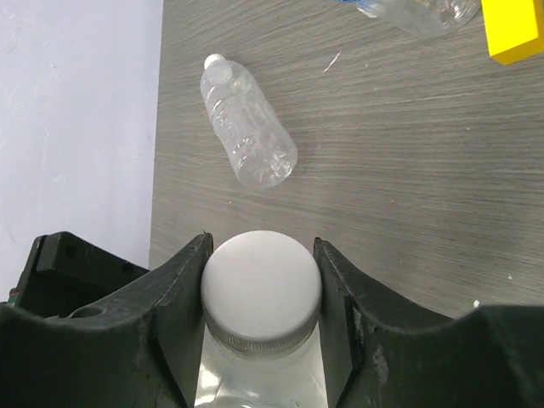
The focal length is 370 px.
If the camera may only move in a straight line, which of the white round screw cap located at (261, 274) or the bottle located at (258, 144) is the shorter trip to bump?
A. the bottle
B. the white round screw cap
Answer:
B
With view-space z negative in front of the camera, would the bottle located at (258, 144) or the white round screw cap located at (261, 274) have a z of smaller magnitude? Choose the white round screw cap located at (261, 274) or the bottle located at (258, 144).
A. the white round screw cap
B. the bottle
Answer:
A
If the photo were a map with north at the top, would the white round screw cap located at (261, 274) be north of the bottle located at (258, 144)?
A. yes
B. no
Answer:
B
